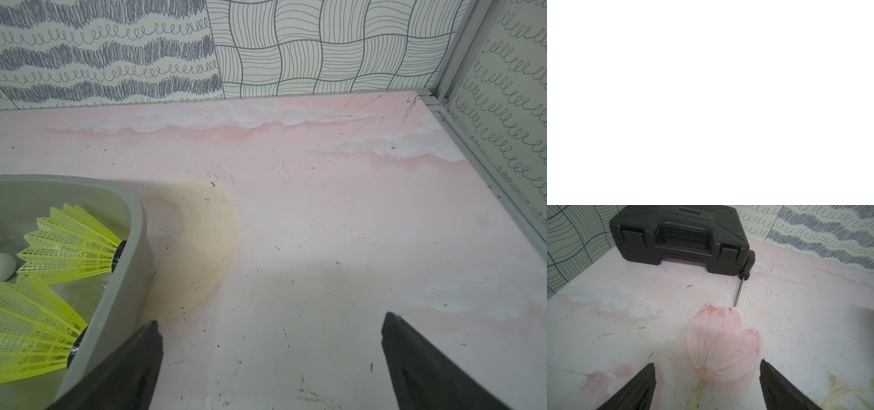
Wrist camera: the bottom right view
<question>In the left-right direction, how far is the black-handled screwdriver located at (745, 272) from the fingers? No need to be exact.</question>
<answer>0.07 m right</answer>
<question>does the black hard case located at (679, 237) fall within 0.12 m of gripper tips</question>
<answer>no</answer>
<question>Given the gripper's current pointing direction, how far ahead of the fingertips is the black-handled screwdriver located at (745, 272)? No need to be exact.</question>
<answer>0.17 m</answer>
